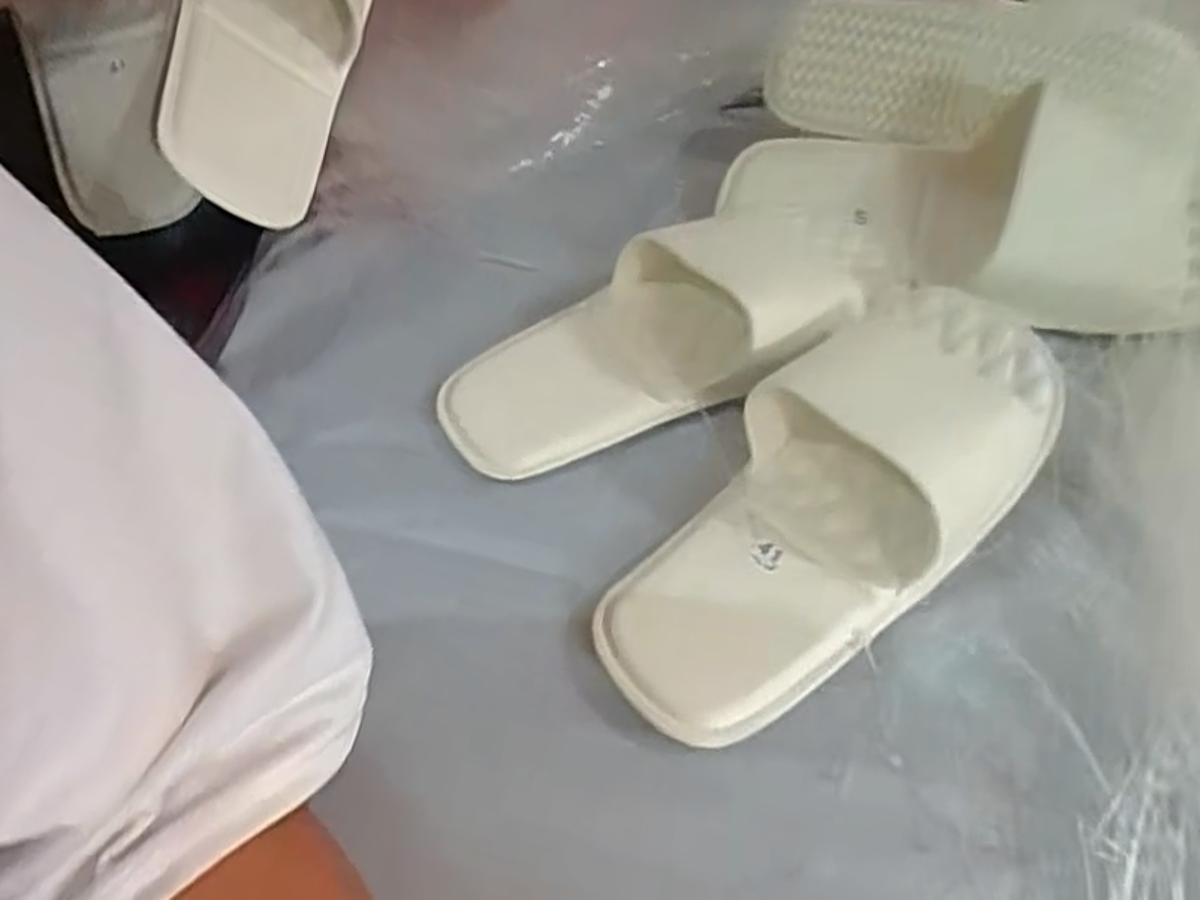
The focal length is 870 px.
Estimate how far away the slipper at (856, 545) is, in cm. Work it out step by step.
Edges: (629, 702), (1013, 321)
True size across the view ≈ 21.1 cm
Size in the image = √((1013 - 629)² + (702 - 321)²) = 541 px
Depth = focal length × true size / size in the image = 870 × 21.1 / 541 = 33.9 cm
